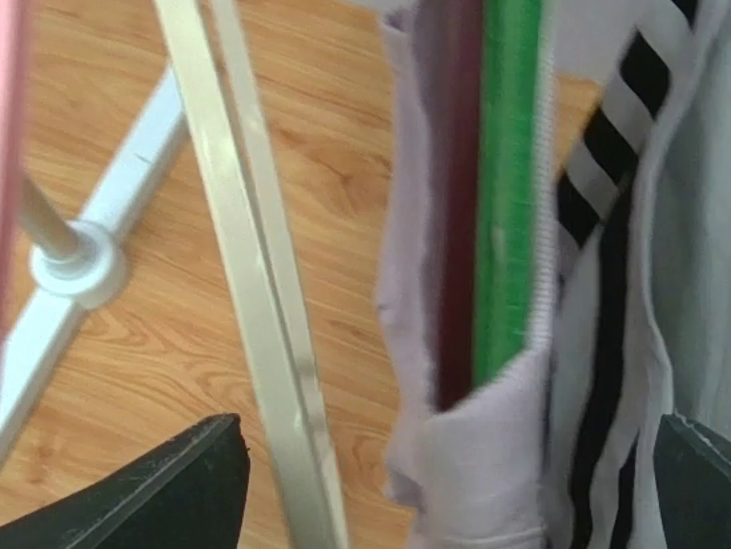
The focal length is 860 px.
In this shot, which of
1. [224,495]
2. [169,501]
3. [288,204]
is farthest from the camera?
[288,204]

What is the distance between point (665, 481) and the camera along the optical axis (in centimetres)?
13.5

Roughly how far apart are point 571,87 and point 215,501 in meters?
0.597

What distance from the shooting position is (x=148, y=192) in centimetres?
65.0

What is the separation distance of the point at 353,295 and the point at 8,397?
0.234 meters

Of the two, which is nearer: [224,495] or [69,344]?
[224,495]

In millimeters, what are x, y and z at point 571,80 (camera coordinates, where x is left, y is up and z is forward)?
(-163, 152, 673)

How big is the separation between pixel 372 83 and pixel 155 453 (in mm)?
586

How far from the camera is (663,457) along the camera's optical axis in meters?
0.135

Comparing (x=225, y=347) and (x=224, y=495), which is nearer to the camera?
(x=224, y=495)

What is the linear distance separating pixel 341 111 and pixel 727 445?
22.87 inches

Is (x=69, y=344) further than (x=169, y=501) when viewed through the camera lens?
Yes

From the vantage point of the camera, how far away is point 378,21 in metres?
0.710

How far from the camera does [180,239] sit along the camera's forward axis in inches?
25.09

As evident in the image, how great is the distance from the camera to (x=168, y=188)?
65.6 centimetres

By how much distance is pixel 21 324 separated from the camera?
59.5cm

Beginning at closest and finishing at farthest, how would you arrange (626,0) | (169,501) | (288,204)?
(169,501) < (626,0) < (288,204)

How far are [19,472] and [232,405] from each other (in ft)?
0.466

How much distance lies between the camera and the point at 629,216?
0.277 meters

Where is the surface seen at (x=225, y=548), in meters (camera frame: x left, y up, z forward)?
(0.022, -0.043, 0.135)

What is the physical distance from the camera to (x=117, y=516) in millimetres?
98

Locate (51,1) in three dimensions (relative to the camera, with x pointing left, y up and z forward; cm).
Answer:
(25.2, 21.9, 74.0)

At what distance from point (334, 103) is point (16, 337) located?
0.932 feet
